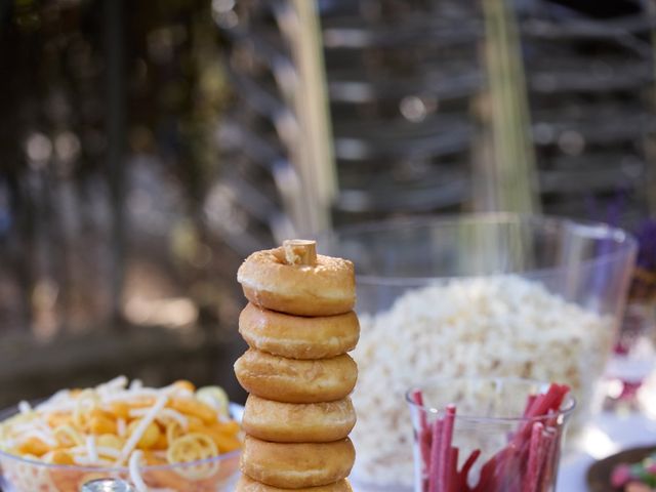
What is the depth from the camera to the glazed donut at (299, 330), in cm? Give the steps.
Opposite edges: (238, 328), (358, 338)
Real size parallel to the image plane ≈ 8.6 cm
Size in pixels = sqrt((358 - 238)^2 + (338 - 328)^2) = 120 px
Focal length ≈ 1730 px
Distance = focal length * real size / size in pixels = 1730 * 8.6 / 120 = 124.0 cm
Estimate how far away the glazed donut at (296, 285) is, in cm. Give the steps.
Opposite edges: (237, 271), (356, 297)
Real size parallel to the image plane ≈ 8.6 cm
Size in pixels = sqrt((356 - 237)^2 + (297 - 271)^2) = 122 px
Distance = focal length * real size / size in pixels = 1730 * 8.6 / 122 = 122.0 cm
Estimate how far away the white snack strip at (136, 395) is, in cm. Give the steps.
Opposite edges: (108, 394), (161, 395)
Real size parallel to the image plane ≈ 4.7 cm
Size in pixels = sqrt((161 - 108)^2 + (395 - 394)^2) = 53 px
Distance = focal length * real size / size in pixels = 1730 * 4.7 / 53 = 153.4 cm
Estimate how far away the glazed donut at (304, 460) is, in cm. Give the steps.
Opposite edges: (241, 463), (353, 464)
Real size parallel to the image plane ≈ 8.0 cm
Size in pixels = sqrt((353 - 241)^2 + (464 - 463)^2) = 112 px
Distance = focal length * real size / size in pixels = 1730 * 8.0 / 112 = 123.6 cm
